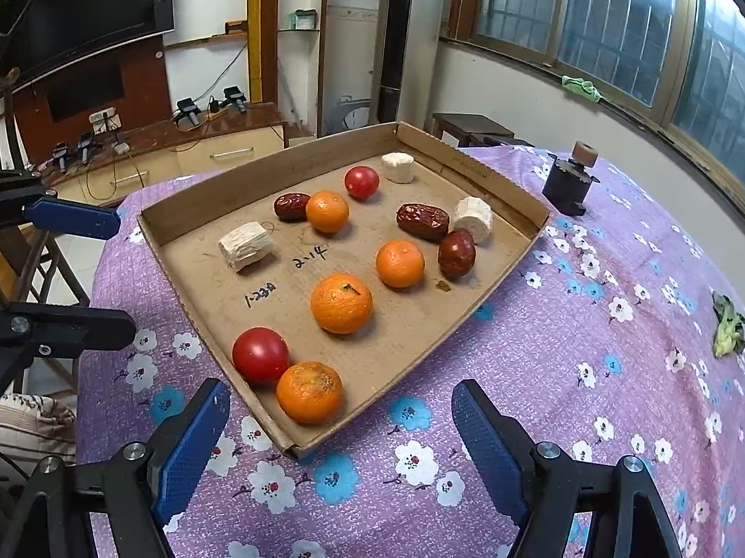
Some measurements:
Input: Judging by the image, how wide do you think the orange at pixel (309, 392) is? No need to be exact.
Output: about 32 millimetres
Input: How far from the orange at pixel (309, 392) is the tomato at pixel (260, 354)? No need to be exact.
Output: about 31 millimetres
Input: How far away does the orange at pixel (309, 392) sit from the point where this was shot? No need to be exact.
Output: about 151 millimetres
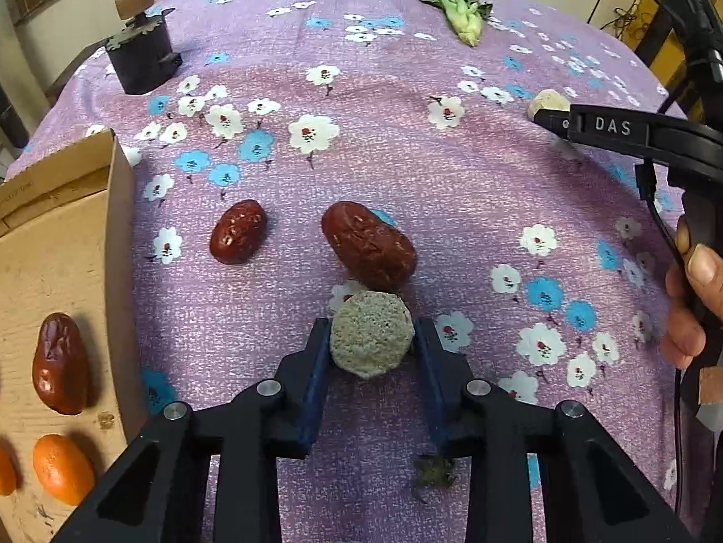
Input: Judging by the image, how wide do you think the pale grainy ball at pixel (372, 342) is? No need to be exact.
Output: about 29 millimetres
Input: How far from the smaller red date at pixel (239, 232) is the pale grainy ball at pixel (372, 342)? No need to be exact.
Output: about 71 millimetres
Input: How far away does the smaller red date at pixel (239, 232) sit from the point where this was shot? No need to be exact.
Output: about 127 millimetres
